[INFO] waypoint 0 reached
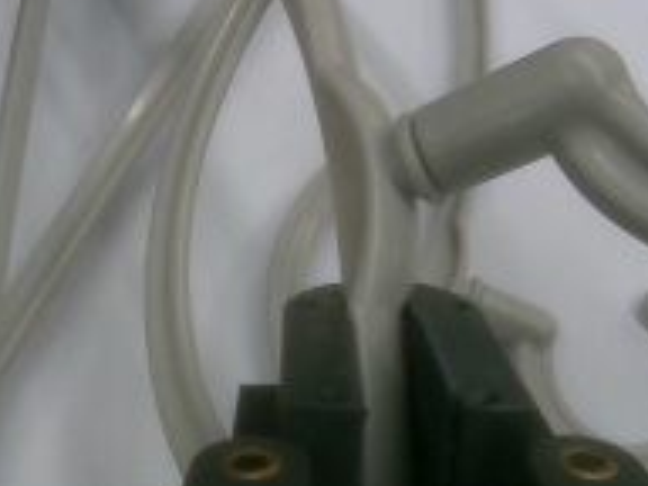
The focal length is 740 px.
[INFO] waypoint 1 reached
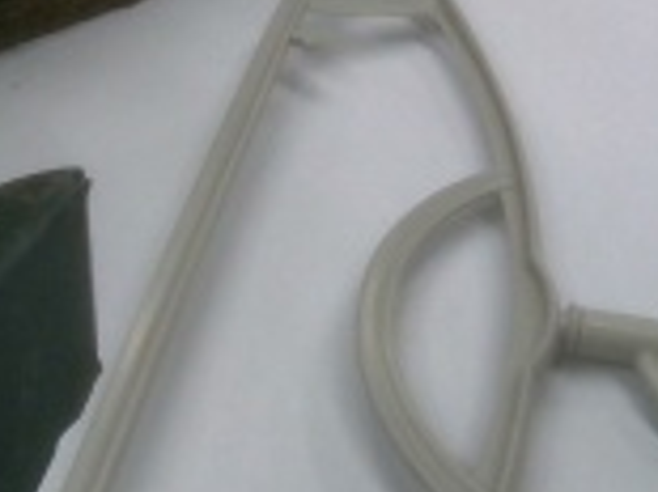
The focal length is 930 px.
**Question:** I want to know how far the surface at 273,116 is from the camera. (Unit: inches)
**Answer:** 12.8

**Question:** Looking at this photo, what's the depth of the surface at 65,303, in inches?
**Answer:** 3.7

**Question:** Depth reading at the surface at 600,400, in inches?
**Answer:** 9.3

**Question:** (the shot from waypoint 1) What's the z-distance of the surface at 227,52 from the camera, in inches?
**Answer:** 14.0

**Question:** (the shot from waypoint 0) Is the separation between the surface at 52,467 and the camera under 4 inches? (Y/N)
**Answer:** N.

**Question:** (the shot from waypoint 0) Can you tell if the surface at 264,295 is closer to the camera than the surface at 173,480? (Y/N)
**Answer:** N.

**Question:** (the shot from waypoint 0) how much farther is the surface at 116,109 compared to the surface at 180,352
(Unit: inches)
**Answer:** 1.6

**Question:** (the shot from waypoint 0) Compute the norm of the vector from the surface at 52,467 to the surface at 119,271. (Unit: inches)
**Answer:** 2.2

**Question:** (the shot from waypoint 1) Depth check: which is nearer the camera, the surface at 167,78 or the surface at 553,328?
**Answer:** surface at 553,328

